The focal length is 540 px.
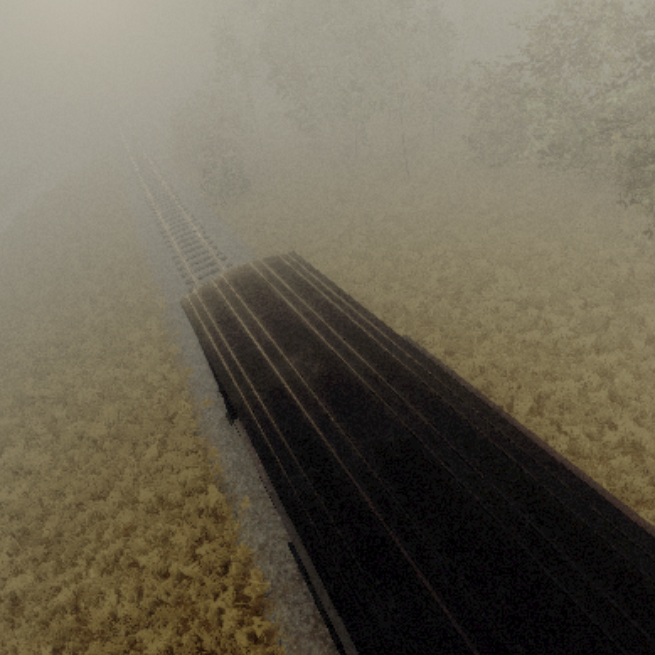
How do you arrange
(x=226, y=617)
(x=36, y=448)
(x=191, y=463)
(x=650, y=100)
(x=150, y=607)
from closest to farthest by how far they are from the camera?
(x=226, y=617) < (x=150, y=607) < (x=191, y=463) < (x=650, y=100) < (x=36, y=448)

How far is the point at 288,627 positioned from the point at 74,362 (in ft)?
53.3

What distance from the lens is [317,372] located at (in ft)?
32.8

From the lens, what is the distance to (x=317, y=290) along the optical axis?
12.7m

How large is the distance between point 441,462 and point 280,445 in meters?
2.61

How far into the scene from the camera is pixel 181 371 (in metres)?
20.8

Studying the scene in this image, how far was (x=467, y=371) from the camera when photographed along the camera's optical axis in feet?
55.5

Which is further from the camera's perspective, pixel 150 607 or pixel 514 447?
pixel 150 607

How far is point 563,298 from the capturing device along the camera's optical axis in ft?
64.4

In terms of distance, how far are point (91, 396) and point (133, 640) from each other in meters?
10.2

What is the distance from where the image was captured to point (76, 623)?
525 inches

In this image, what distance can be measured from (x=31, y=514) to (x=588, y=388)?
16726 mm

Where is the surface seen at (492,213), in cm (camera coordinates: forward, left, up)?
(2475, -735, 532)

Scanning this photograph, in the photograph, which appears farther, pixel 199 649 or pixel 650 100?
pixel 650 100

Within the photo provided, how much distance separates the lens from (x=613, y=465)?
44.1ft

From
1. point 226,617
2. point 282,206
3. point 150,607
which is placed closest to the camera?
point 226,617

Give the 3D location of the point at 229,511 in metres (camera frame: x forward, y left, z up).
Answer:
(14.77, 2.67, -4.78)

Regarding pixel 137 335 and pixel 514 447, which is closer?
pixel 514 447

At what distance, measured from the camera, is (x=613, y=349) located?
17.1 m

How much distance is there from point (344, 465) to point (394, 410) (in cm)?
127
